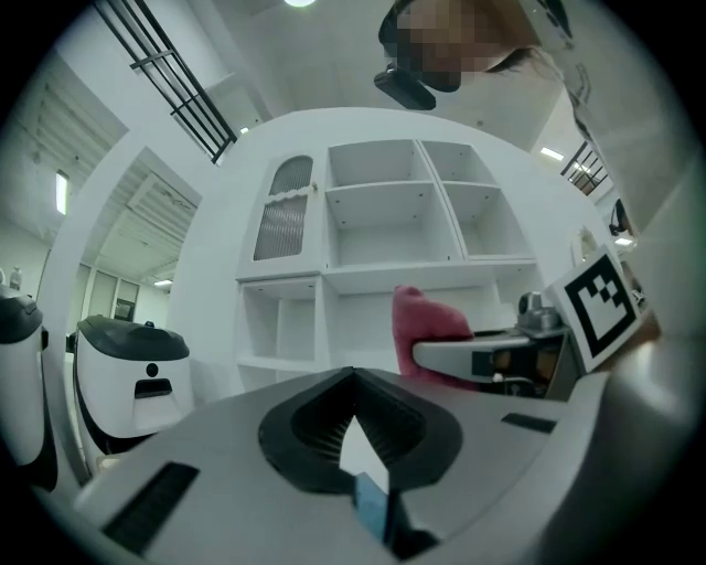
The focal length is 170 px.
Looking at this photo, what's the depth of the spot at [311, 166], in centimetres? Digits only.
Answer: 60.3
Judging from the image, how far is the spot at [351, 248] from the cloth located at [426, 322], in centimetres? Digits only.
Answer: 64.1
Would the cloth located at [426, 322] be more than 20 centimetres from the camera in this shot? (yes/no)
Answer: No.
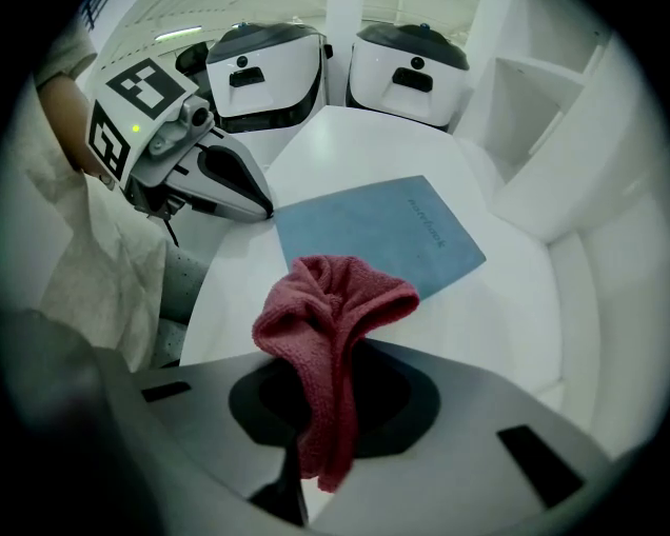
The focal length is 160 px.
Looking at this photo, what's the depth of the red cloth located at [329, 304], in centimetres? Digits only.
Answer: 11.3
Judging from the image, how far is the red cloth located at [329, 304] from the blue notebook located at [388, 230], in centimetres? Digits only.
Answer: 10.5
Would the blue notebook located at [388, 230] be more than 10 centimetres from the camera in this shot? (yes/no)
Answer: Yes.
